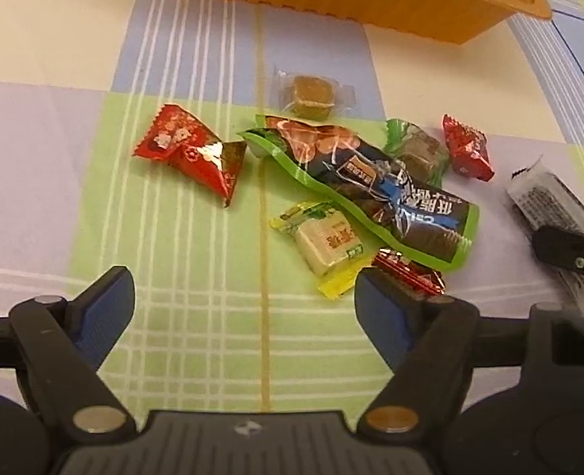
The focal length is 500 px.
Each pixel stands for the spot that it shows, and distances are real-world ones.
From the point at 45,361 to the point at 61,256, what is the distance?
0.406 ft

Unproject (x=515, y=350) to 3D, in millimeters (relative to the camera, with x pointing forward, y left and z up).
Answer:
(92, -44, -24)

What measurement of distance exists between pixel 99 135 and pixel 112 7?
96 mm

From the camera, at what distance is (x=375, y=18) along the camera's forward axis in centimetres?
30.2

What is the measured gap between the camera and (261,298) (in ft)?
0.667

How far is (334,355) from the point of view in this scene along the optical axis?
20.1 centimetres

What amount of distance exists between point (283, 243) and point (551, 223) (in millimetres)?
143

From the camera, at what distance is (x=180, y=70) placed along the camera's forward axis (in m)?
0.247

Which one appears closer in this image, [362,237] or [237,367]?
[237,367]

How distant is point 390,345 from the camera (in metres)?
0.117

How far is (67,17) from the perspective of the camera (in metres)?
0.243

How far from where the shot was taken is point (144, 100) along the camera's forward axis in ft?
0.761

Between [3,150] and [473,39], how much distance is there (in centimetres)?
32.6

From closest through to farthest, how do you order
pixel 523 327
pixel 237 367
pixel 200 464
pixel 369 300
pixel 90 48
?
pixel 200 464 < pixel 523 327 < pixel 369 300 < pixel 237 367 < pixel 90 48

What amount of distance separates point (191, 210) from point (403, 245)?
0.093 metres

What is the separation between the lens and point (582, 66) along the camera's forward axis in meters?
0.380

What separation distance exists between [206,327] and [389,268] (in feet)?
0.271

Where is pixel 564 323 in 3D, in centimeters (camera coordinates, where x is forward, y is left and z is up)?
(8.9, -5.4, -1.9)

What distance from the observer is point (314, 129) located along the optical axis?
221 millimetres

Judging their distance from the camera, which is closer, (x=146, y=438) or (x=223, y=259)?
(x=146, y=438)

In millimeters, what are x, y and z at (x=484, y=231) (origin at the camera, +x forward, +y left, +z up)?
(254, -103, 0)

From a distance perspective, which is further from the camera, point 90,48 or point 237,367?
point 90,48

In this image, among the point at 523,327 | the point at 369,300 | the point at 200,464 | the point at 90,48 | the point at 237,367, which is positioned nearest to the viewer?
the point at 200,464
